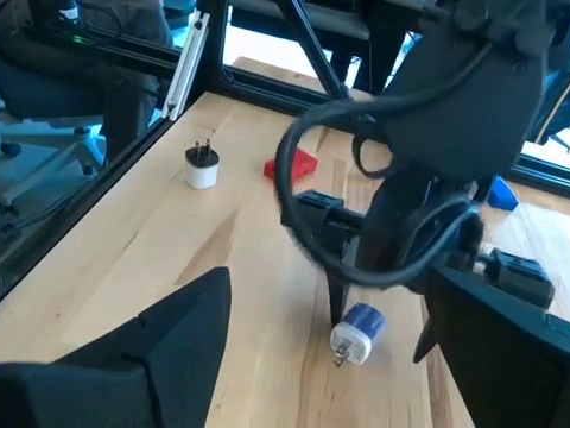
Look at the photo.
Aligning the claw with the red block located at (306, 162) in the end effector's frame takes 3 mm to the left and 49 mm down.
